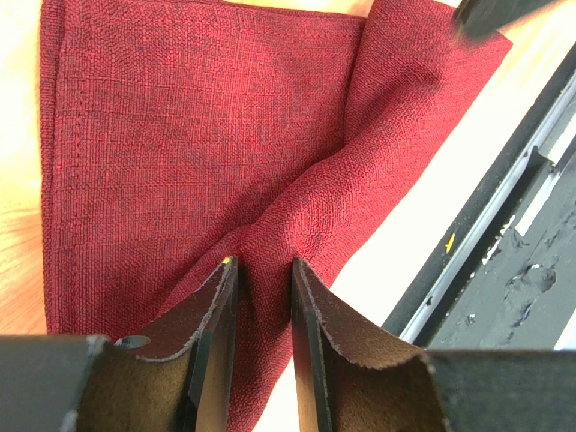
Estimate depth: point <17, 260>. Roughly is fine. Spell it out.
twelve centimetres
Between point <571, 26> and point <277, 321>, which is at greater depth?
point <571, 26>
Give the depth of point <429, 223> relative to the camera. Roughly is fine. Spell it out.
twenty-two centimetres
Which one is closer up, point <383, 111> or point <227, 333>?
point <227, 333>
what depth is point <0, 300> at
Roughly is fine. Spell it out.
twelve centimetres
